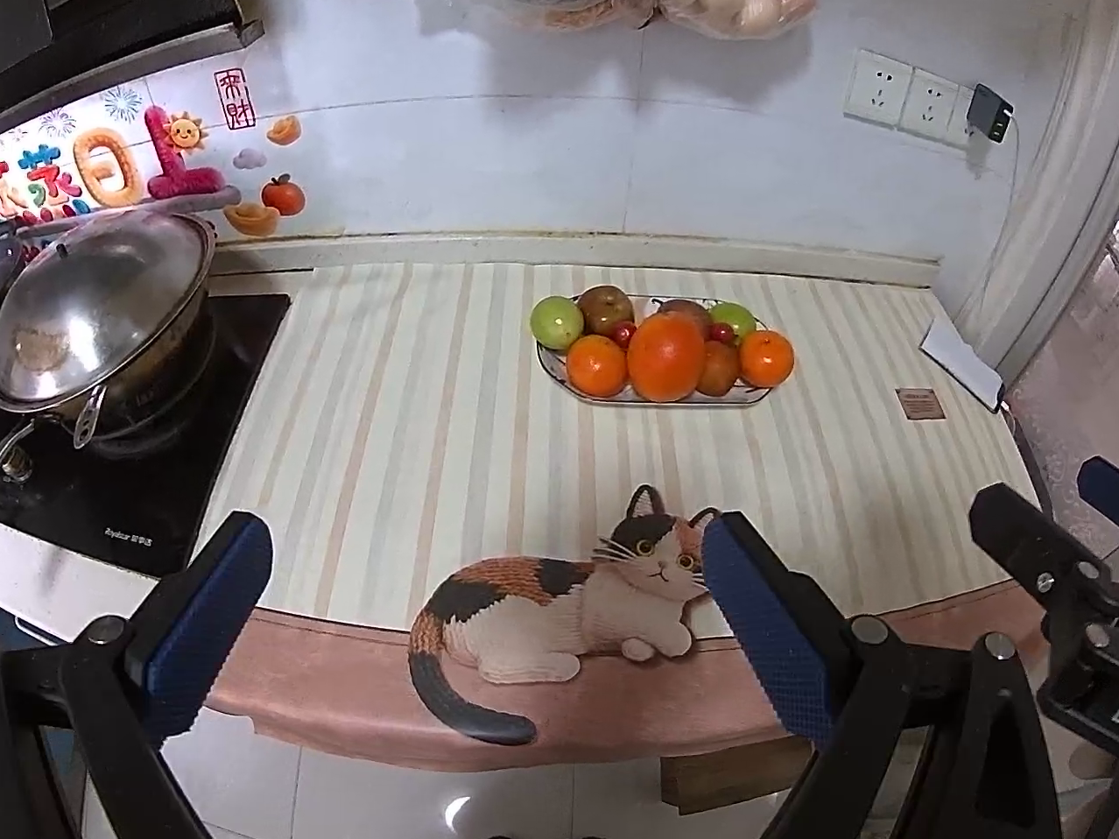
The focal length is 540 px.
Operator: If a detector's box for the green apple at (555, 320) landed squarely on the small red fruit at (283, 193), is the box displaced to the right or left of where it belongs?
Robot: left
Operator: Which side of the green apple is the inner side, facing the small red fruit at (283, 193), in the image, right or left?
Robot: left
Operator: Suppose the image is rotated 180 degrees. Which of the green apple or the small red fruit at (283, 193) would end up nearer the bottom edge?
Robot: the small red fruit
